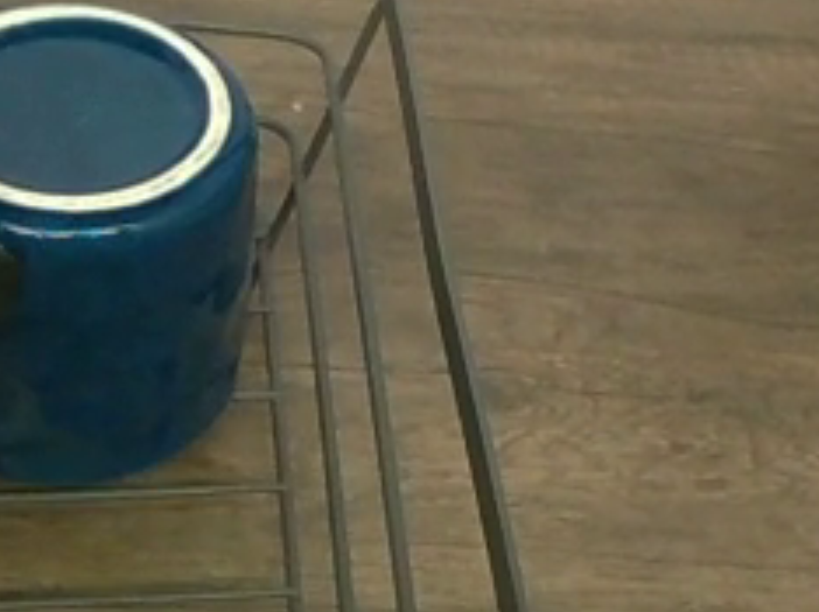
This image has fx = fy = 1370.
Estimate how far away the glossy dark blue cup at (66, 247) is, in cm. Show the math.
Actual span ≈ 11.6 cm
Edge pixels: (66, 5), (66, 484)
Span in pixels = 484 - 5 = 479 px
Distance = focal length * actual span / span in pixels = 1370 * 11.6 / 479 = 33.2 cm
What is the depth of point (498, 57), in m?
0.560
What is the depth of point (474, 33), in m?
0.568
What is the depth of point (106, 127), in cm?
30.6
